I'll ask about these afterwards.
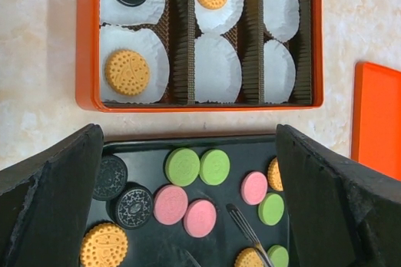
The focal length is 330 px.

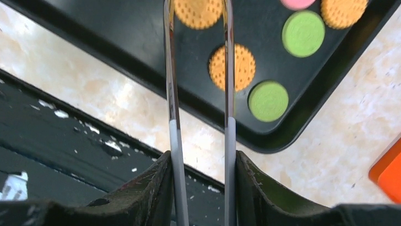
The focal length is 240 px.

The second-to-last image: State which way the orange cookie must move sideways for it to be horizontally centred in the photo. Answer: Right.
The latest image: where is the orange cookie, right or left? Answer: Right.
